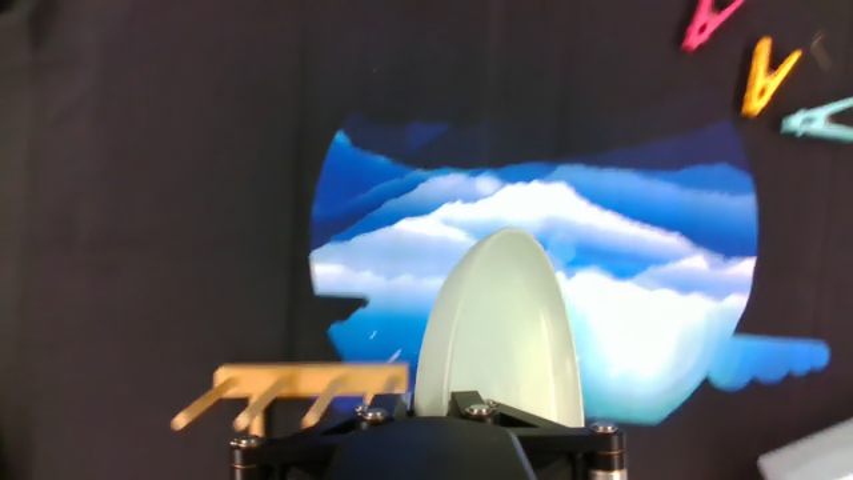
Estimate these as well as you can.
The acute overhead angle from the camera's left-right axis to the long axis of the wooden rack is 0°.
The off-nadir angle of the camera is 3°.
